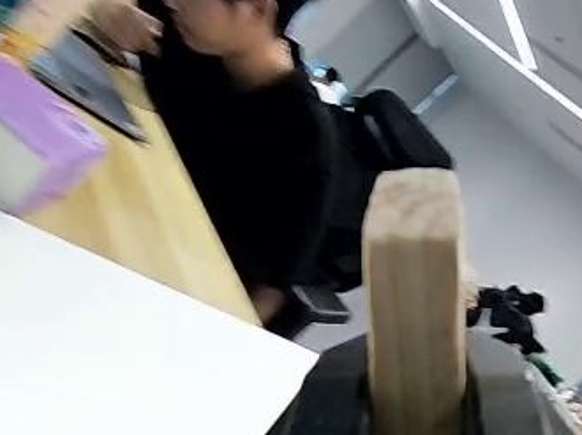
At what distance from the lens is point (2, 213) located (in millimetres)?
426

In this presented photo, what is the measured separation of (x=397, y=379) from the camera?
6.7 cm

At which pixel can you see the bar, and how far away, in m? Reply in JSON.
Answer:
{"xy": [417, 342], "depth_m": 0.066}

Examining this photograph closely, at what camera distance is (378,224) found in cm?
6.6

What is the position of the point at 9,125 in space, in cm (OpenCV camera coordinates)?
(-18.8, -5.9, 43.2)

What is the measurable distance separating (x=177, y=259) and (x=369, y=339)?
0.56m

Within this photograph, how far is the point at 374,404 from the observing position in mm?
69

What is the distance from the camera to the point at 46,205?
49.7 centimetres

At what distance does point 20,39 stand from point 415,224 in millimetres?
543

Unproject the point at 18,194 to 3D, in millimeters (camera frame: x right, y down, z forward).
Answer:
(-189, -12, 438)

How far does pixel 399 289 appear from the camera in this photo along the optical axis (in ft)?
0.21

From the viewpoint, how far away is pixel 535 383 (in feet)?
0.22

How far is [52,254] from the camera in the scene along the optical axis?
1.410ft
